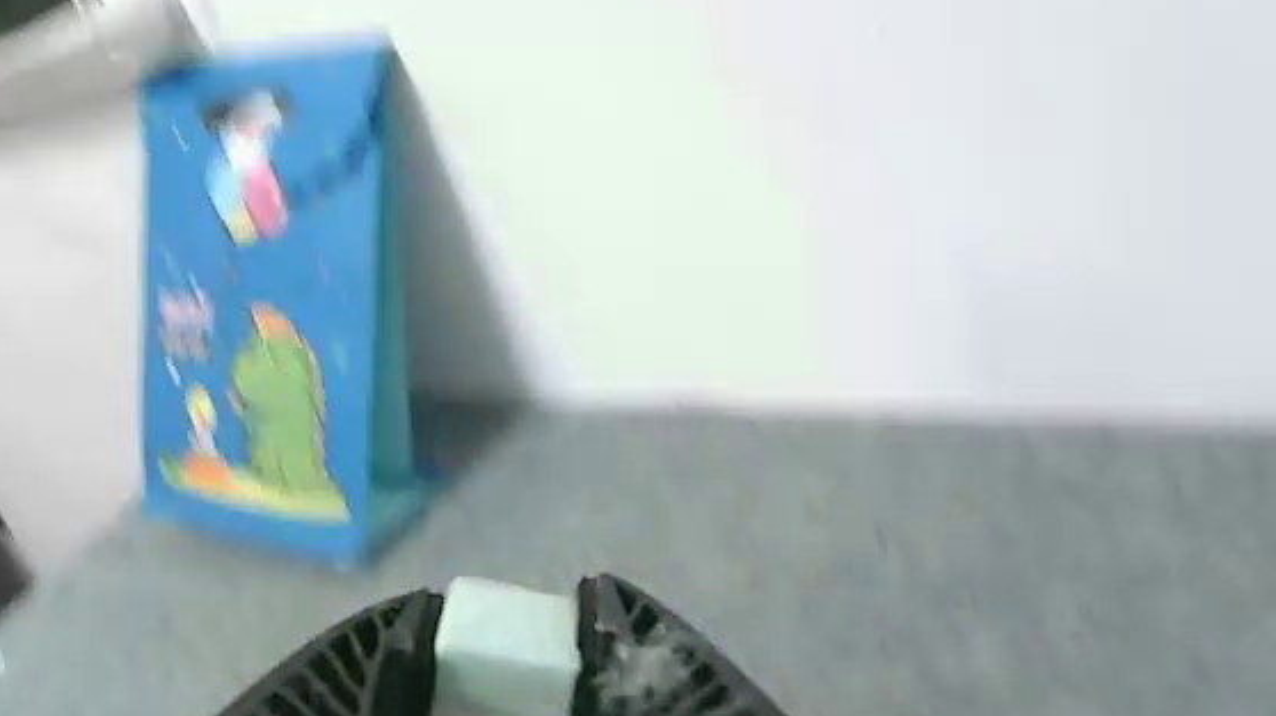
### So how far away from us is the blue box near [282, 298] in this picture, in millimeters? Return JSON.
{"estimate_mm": 558}

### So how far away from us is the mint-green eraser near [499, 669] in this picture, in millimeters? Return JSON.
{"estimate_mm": 115}

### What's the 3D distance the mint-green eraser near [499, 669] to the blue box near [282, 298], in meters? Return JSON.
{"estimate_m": 0.475}

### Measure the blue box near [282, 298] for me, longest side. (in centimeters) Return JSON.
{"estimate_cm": 27.0}

